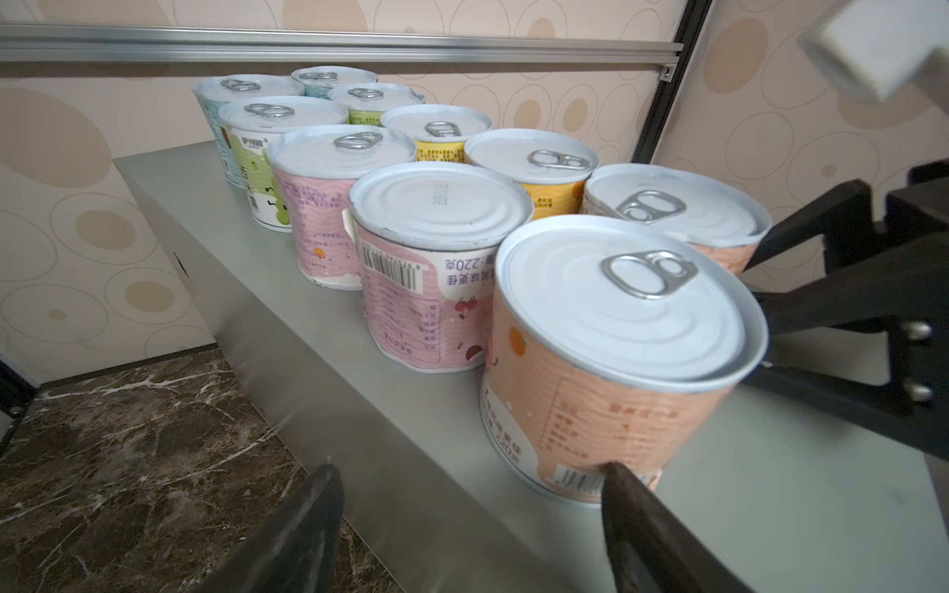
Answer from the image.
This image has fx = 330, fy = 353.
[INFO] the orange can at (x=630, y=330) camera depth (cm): 9
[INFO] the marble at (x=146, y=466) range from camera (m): 0.44
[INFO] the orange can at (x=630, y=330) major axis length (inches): 4
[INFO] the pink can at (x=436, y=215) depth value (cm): 12
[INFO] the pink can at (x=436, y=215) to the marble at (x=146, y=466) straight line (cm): 57
